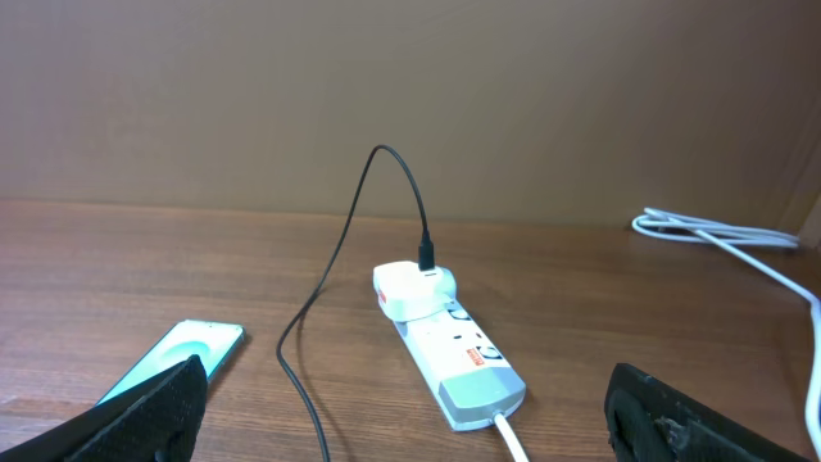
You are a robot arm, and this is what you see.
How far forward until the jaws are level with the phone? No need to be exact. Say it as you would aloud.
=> twenty-two centimetres
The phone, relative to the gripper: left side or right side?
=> left
